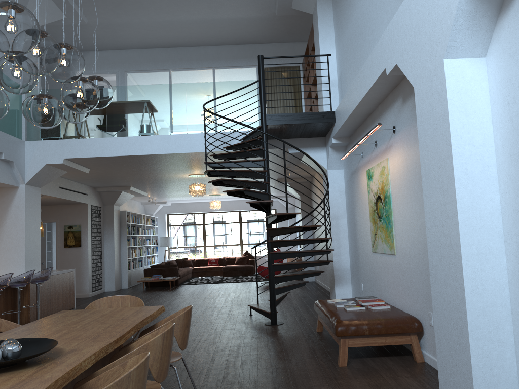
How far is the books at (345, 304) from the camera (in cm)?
560.7
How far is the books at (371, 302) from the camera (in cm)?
565.2
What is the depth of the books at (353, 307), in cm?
534.4
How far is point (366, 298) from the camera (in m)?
5.95
